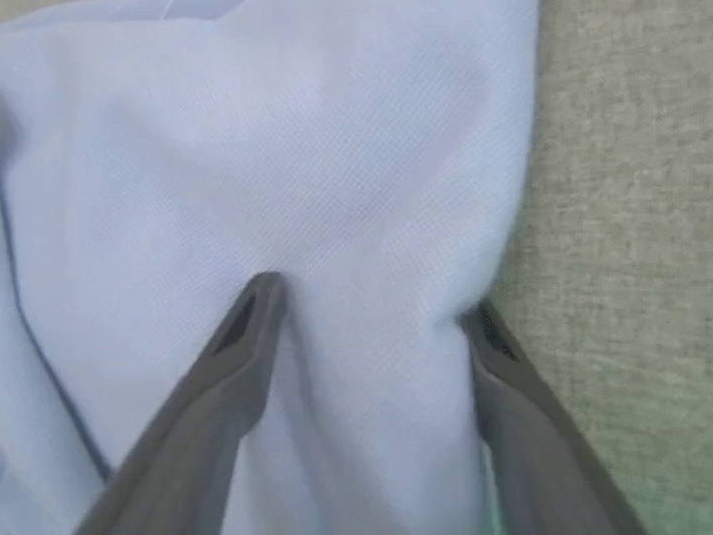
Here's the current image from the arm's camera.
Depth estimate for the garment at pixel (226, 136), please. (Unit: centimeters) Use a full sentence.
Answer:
The camera sees the garment at pixel (226, 136) at a depth of 11.8 cm.
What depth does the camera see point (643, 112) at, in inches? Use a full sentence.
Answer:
Looking through the camera, point (643, 112) is about 3.2 in away.
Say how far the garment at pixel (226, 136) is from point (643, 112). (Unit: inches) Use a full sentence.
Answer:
The estimated distance from point (643, 112) to the garment at pixel (226, 136) is 3.5 in.
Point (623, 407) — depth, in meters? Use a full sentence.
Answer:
From where the picture was taken, point (623, 407) is about 0.080 m away.
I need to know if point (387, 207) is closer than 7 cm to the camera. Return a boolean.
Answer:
false
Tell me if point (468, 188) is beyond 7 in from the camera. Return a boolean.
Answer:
false
